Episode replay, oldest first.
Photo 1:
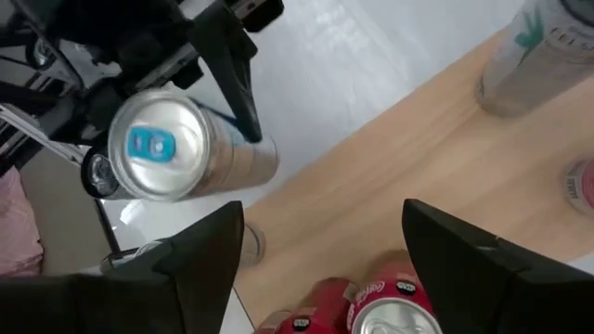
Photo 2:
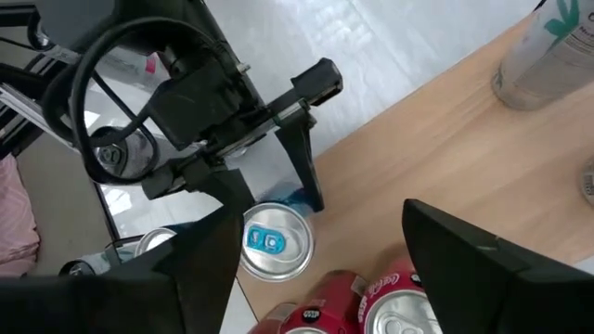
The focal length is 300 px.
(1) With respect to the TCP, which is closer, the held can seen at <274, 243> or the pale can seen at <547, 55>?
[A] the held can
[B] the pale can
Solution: A
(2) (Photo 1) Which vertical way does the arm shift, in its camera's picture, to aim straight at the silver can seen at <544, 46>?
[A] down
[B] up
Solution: B
